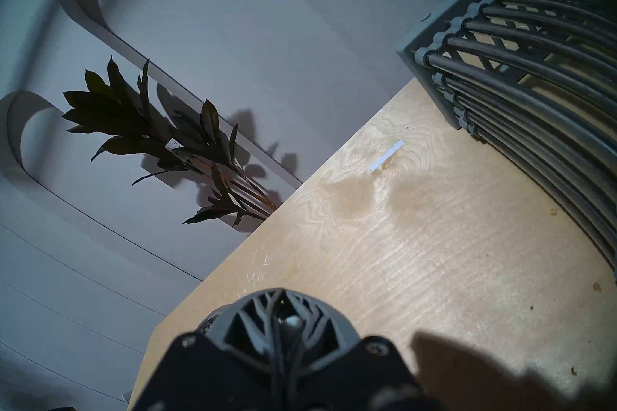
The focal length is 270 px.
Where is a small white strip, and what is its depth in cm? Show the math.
Location: (378, 163)
Edges: (370, 169), (402, 141)
Apparent size = √((402 − 370)² + (169 − 141)²) = 43 px
Physical size ≈ 4.4 cm
Depth = focal length × physical size / apparent size = 270 × 4.4 / 43 = 27.6 cm
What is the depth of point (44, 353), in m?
1.452
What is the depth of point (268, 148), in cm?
171.1
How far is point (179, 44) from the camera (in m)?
1.358
